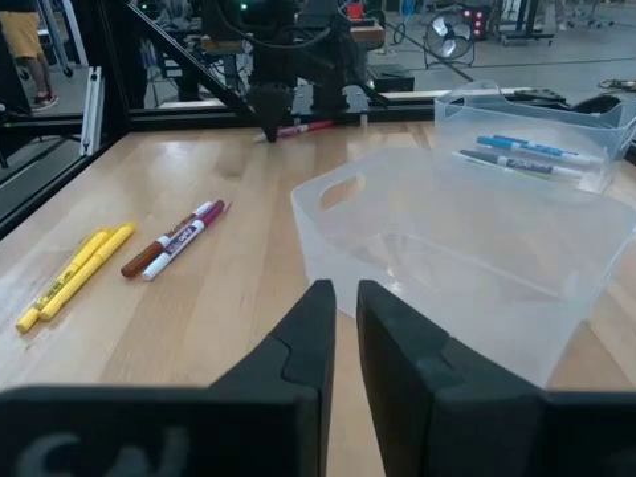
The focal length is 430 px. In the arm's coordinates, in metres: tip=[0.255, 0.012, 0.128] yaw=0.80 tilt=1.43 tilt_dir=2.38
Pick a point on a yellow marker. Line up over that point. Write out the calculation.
Yellow marker: pixel (122, 233)
Where the gripper would land: below the image
Offset right in the image ≈ -0.195 m
Offset up in the image ≈ 0.286 m
Image right, in the arm's axes = (cos(yaw), sin(yaw)) = (cos(0.80), sin(0.80)) = (0.697, 0.717)
Image up, in the arm's axes = (-sin(yaw), cos(yaw)) = (-0.717, 0.697)
Move = offset right × image right + offset up × image up = -0.195 × (0.697, 0.717) + 0.286 × (-0.717, 0.697) = (-0.341, 0.060) m
Target = tip + move = (0.255, 0.012) + (-0.341, 0.060) = (-0.086, 0.072) m
Length of the move = √((-0.341)² + 0.060²) = 0.346 m
Lined up before moving (within 0.02 m)? 0.346 ≥ 0.02, so no
